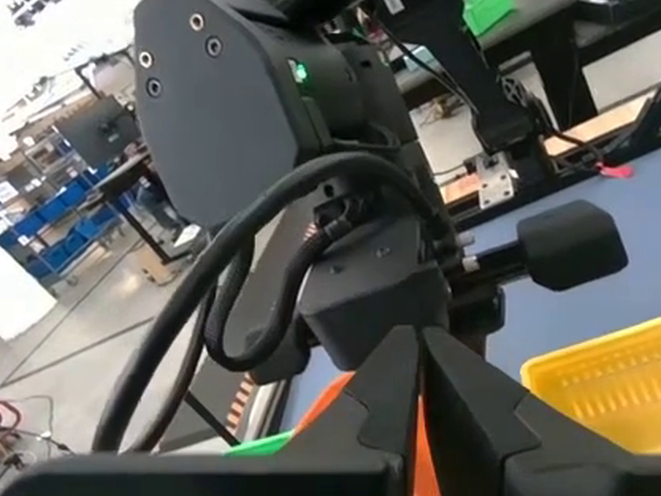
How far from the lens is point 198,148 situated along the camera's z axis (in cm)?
18.1

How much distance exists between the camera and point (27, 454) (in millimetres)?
2832

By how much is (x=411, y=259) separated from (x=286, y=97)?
0.234 feet

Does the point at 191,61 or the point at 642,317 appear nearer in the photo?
the point at 191,61

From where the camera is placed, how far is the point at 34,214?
4394mm

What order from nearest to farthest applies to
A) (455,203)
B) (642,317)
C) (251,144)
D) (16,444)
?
1. (251,144)
2. (642,317)
3. (455,203)
4. (16,444)

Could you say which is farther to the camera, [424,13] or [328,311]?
[424,13]

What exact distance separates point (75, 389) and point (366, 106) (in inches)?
137.09

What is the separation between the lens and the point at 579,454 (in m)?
0.054

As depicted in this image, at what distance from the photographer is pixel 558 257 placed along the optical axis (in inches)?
8.38

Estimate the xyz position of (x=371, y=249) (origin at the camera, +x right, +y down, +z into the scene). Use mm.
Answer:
(17, 1, 203)

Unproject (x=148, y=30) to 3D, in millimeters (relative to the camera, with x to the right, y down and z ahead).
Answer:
(-62, -74, 181)

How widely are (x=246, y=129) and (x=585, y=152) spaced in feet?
2.080

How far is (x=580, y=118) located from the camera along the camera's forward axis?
998 mm

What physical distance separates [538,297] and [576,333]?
0.075 metres

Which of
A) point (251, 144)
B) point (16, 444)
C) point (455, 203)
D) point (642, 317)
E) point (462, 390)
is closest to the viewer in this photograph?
point (462, 390)

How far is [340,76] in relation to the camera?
0.662 ft

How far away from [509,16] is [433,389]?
42.46 inches

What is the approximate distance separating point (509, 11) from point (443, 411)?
1099 millimetres

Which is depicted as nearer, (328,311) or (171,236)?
(328,311)

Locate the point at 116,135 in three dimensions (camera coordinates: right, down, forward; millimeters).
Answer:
(-1570, -831, 3936)

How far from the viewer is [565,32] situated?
91.6cm

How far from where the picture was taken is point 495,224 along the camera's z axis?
0.696 metres
